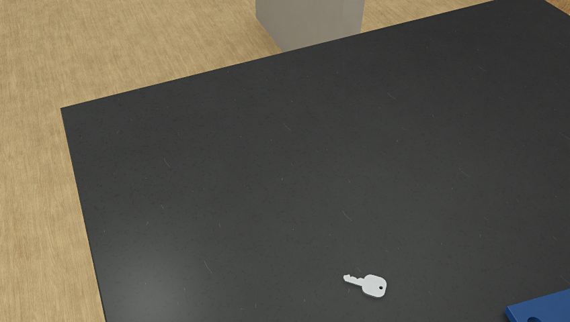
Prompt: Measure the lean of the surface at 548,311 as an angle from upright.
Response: Approx. 90°.

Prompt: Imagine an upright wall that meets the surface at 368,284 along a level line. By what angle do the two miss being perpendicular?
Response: Approx. 0°.

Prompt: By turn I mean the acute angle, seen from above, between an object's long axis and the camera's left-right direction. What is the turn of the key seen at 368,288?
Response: Approx. 20°.

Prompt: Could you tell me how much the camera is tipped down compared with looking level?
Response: Approx. 46°.

